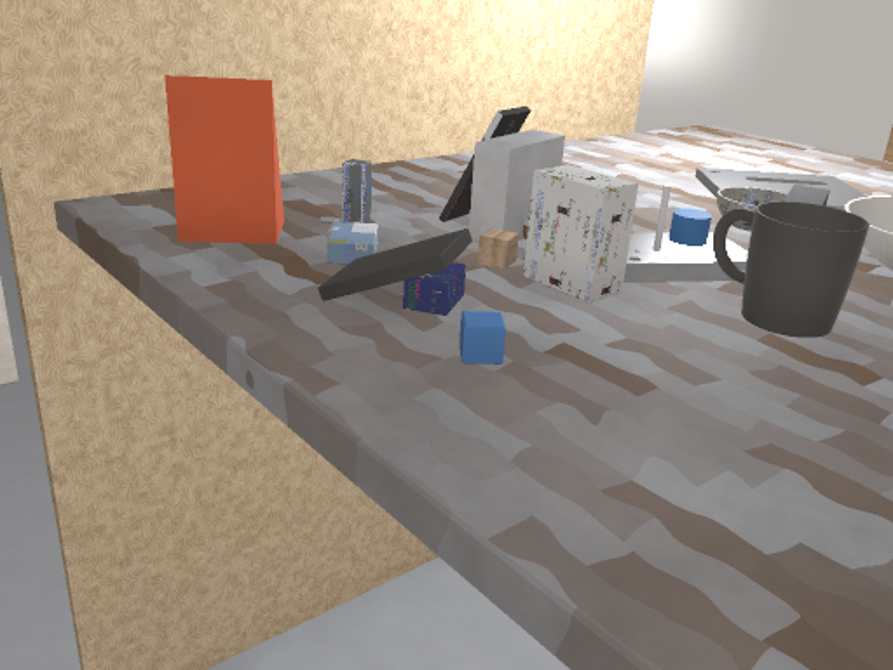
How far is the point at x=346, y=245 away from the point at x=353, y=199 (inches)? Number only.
3.4
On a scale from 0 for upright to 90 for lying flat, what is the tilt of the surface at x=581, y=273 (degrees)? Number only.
0
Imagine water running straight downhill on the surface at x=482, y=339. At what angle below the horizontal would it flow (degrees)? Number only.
90
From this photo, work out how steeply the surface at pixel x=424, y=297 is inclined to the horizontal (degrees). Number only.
90
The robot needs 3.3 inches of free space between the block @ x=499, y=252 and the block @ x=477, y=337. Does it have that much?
Yes
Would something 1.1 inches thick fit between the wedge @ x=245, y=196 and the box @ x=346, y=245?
Yes
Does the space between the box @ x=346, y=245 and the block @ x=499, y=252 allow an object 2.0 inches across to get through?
Yes
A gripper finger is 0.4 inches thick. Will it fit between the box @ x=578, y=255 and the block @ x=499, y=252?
Yes
